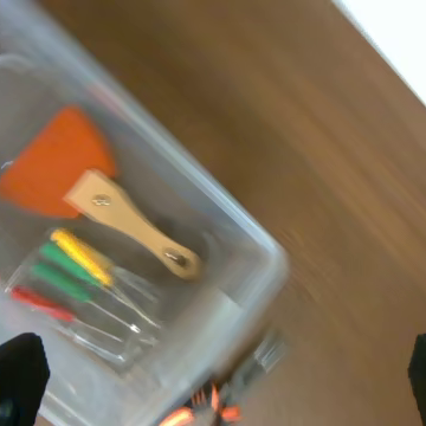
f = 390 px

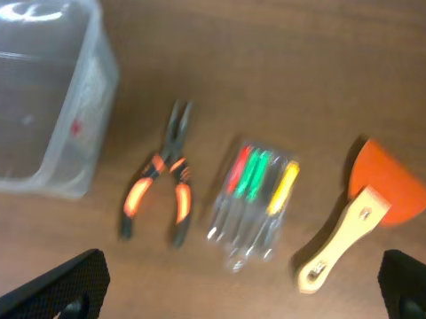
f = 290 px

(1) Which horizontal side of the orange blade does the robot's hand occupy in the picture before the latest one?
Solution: right
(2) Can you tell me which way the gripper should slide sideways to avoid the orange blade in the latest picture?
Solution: left
